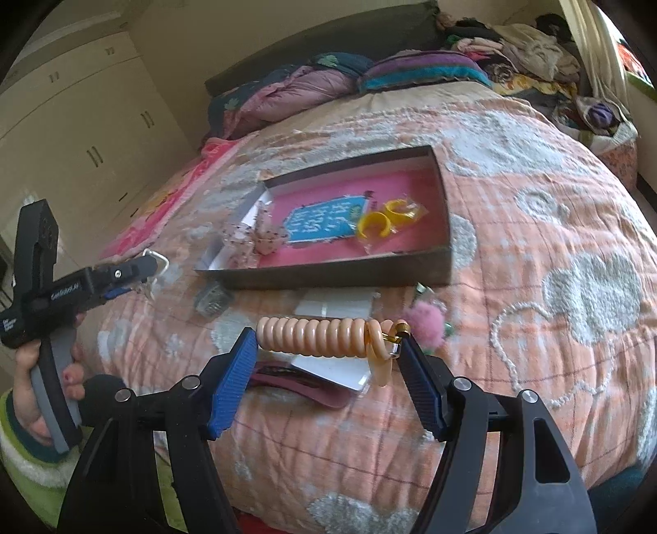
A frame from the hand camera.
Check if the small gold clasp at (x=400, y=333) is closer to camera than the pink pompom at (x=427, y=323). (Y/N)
Y
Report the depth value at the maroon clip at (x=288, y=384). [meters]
Estimated at 0.178 m.
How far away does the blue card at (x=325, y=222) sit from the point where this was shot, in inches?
The blue card at (x=325, y=222) sits about 12.6 in away.
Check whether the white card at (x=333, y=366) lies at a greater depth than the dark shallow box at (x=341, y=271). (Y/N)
N
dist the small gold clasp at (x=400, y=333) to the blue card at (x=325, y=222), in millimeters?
238 mm or so.
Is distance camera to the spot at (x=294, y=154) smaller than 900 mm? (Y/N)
Y
